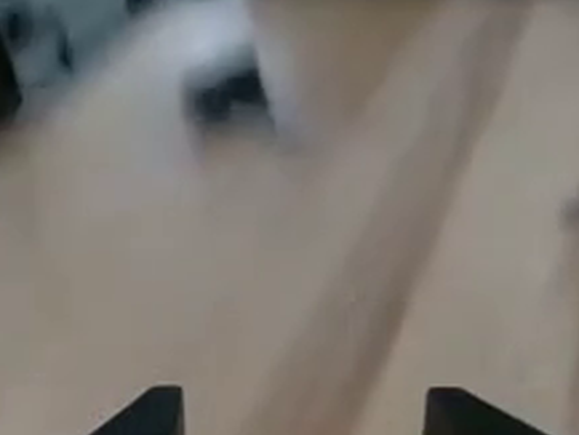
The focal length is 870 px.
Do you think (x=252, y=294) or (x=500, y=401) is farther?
(x=252, y=294)

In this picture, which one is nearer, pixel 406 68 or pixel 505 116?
pixel 505 116

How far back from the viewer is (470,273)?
0.829ft

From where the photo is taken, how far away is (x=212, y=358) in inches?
9.10

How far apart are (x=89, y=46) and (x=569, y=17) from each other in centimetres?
22.6

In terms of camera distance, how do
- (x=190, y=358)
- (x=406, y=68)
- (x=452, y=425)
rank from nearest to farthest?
(x=452, y=425) → (x=190, y=358) → (x=406, y=68)

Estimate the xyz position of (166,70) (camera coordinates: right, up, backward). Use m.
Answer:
(-0.057, 0.066, -0.394)

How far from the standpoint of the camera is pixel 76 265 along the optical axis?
0.895ft

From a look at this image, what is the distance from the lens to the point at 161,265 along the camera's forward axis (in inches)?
10.59

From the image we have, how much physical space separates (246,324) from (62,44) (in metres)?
0.23

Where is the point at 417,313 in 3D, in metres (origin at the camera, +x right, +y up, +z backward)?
(0.035, -0.027, -0.240)

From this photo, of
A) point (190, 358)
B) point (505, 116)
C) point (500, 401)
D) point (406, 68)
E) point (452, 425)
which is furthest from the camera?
point (406, 68)

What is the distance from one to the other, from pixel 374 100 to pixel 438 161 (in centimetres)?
5.5

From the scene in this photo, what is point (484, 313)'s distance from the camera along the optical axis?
237mm

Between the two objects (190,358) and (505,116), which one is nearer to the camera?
(190,358)

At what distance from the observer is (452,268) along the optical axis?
0.26 metres

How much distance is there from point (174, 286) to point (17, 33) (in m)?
0.17

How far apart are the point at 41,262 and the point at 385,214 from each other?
0.369ft

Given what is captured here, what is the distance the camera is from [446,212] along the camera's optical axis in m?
0.28

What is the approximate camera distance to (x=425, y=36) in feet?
1.31

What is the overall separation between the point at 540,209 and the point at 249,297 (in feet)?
0.32

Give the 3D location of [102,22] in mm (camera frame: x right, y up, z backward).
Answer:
(-100, 103, -459)

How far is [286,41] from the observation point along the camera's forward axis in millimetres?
410
